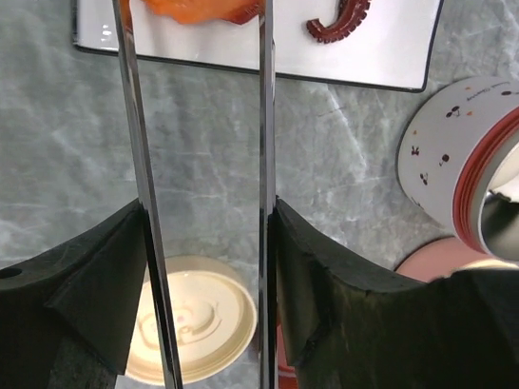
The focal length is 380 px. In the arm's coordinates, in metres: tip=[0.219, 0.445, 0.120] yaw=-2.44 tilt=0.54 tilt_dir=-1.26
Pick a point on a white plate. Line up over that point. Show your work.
White plate: pixel (384, 53)
Where the gripper would land: (179, 128)
Gap right in the image ≈ 0.127 m
Gap up in the image ≈ 0.047 m
Image right, in the arm's axes = (cos(yaw), sin(yaw)) = (cos(-2.44), sin(-2.44)) = (-0.764, -0.645)
Image up, in the arm's axes = (-sin(yaw), cos(yaw)) = (0.645, -0.764)
Move = gap right * image right + gap up * image up = 0.127 * (-0.764, -0.645) + 0.047 * (0.645, -0.764) = (-0.067, -0.118) m
Goal = tip + move = (0.219, 0.445) + (-0.067, -0.118) = (0.152, 0.327) m
Length of the move = sqrt((-0.067)^2 + (-0.118)^2) = 0.136 m
Lined up before moving (within 0.02 m)? 0.136 >= 0.02, so no
